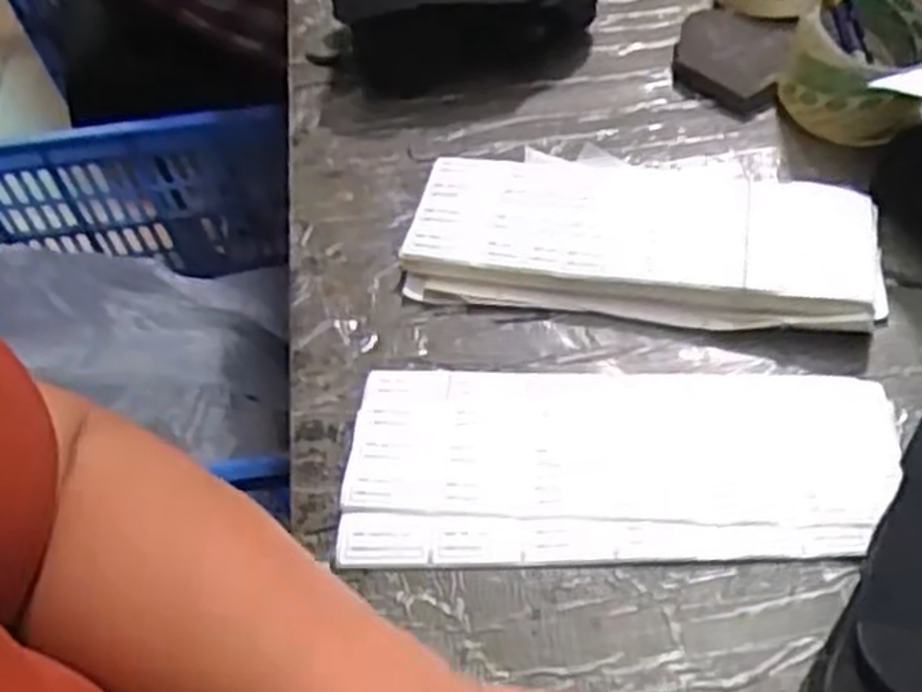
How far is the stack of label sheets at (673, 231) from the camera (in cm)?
55.3
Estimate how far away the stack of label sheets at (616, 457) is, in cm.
47.1
